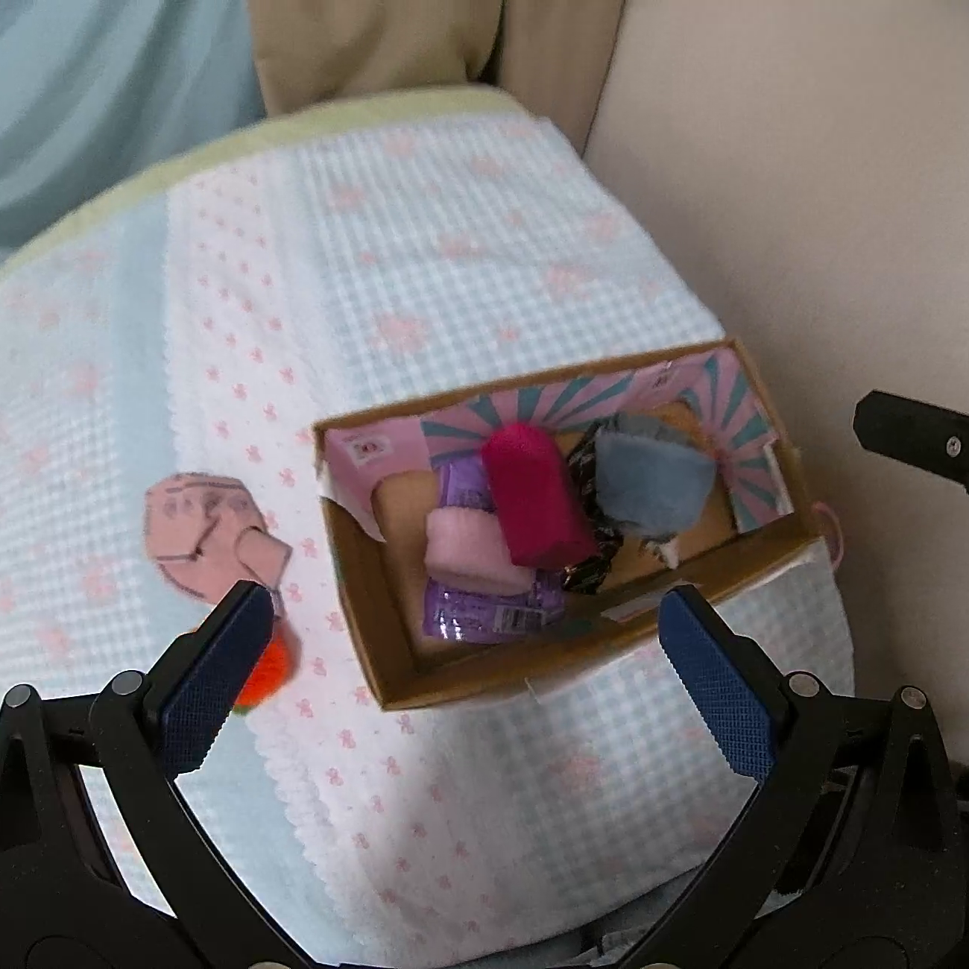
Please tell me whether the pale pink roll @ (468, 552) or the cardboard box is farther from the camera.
The pale pink roll.

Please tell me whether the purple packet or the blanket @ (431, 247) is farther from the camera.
The blanket.

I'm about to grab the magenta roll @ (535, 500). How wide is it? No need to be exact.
Around 2 inches.

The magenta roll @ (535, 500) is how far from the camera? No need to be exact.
Around 12 inches.

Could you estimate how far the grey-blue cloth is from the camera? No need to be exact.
Around 10 inches.

